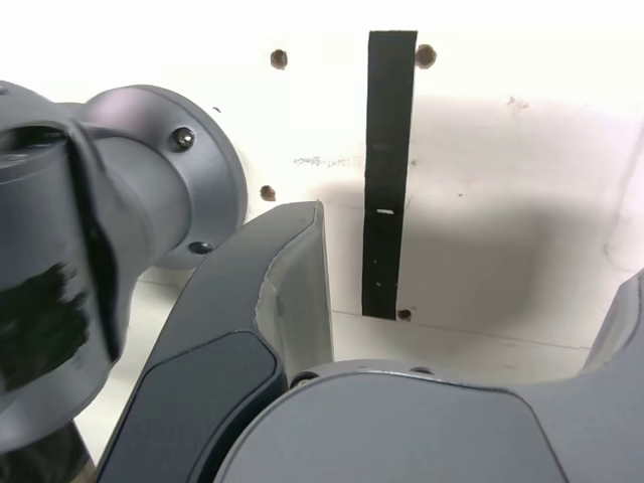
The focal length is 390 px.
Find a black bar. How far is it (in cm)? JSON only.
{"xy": [392, 49], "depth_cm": 16.3}
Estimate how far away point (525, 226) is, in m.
0.18
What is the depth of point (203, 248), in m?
0.22
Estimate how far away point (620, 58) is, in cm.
14.6
